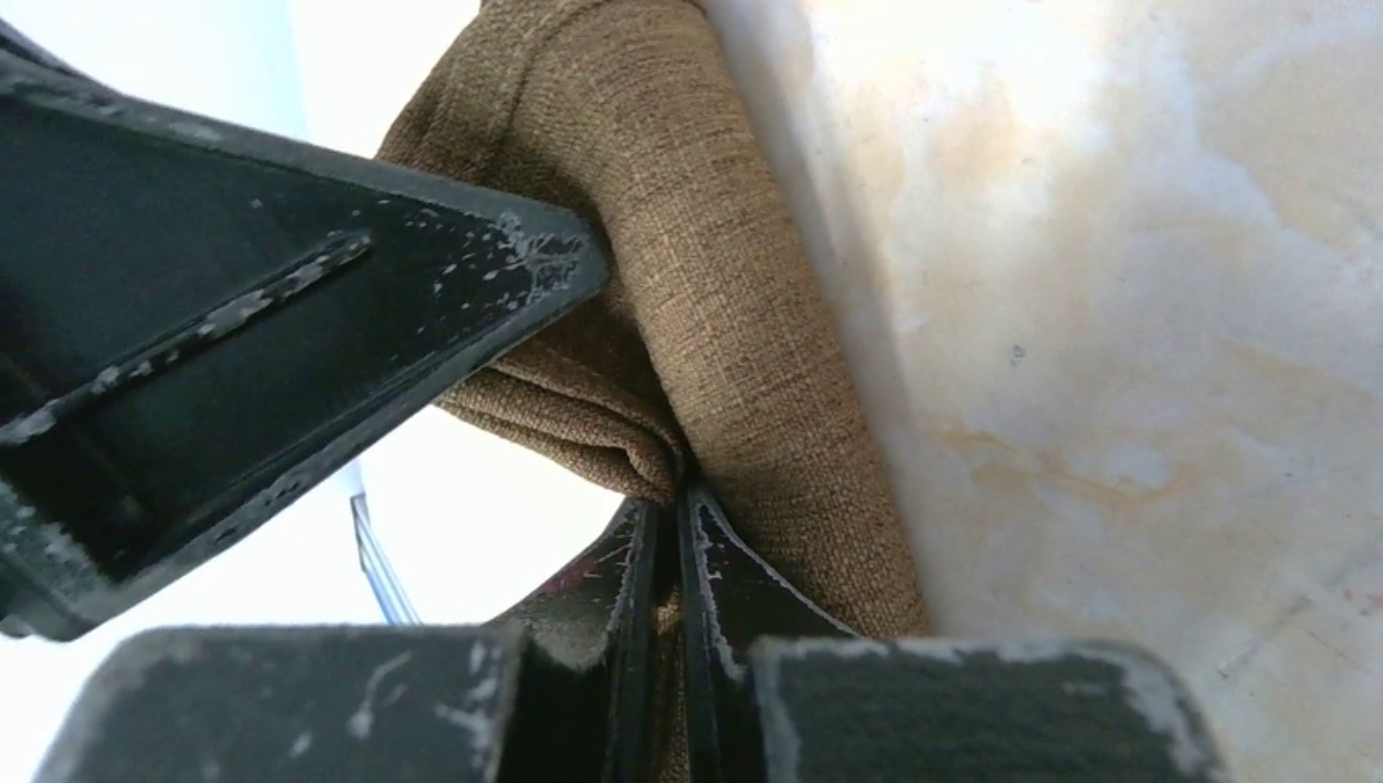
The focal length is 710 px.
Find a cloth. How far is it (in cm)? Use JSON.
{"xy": [573, 110], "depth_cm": 10.9}
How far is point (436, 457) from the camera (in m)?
0.360
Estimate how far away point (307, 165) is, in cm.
9.4
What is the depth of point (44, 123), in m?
0.082
